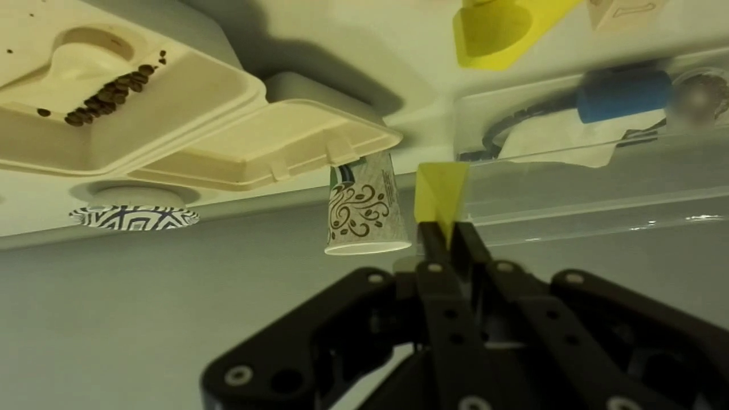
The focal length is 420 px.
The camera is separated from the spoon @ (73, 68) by 24.8 cm.
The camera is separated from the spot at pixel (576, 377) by 7.5 cm.
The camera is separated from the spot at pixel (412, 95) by 35.2 cm.
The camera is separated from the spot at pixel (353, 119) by 29.9 cm.
